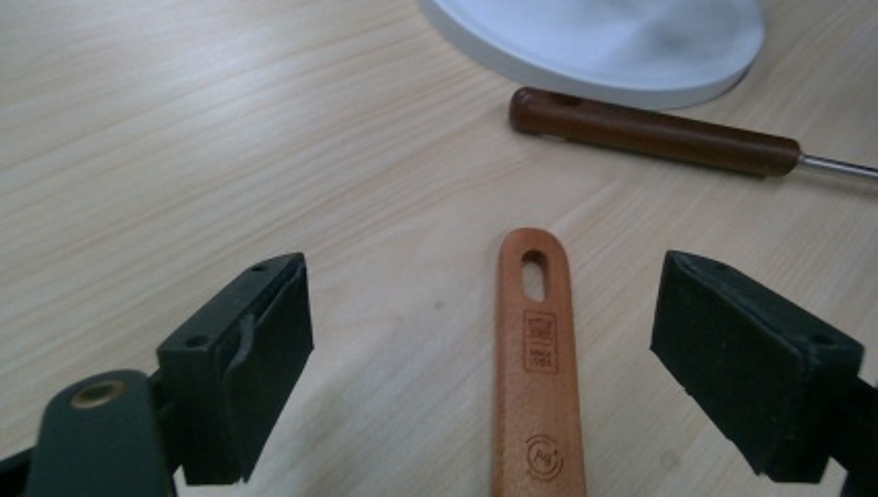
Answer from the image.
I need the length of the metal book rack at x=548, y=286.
I can't find the metal book rack in this picture.
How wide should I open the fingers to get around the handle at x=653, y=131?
It's about 17 millimetres across.
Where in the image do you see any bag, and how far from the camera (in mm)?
This photo doesn't show any bag.
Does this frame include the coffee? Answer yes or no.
no
